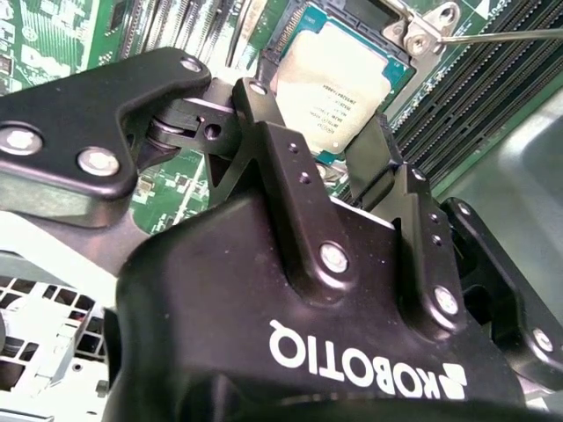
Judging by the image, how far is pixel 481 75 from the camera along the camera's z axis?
0.470 ft

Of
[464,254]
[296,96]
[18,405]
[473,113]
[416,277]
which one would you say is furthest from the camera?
[18,405]

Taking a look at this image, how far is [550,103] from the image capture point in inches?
5.94

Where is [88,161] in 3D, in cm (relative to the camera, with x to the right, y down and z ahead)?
(-3.3, -0.8, 5.9)

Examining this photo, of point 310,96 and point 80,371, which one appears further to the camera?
point 80,371

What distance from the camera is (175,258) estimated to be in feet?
0.182

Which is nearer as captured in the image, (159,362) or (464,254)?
(159,362)

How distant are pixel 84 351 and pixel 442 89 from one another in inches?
9.41

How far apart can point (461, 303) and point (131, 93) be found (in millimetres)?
84

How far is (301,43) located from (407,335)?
105 millimetres

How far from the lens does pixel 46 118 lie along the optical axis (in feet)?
0.201

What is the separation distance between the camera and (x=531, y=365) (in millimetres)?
79

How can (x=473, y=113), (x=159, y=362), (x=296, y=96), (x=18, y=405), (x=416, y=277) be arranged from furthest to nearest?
(x=18, y=405), (x=473, y=113), (x=296, y=96), (x=416, y=277), (x=159, y=362)

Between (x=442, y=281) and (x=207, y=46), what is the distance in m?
0.120

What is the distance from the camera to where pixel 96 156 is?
0.060m

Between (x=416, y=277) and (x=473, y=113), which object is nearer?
(x=416, y=277)

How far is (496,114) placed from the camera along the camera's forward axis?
0.507 feet

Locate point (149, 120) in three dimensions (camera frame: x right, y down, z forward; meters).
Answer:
(-0.036, -0.025, 0.096)

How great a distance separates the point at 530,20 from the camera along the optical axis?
13.0cm

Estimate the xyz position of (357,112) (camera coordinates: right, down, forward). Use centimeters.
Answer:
(2.9, -3.7, 13.3)

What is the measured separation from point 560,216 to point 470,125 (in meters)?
0.053

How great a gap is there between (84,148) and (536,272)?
15.2 centimetres

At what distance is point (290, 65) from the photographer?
0.422 ft
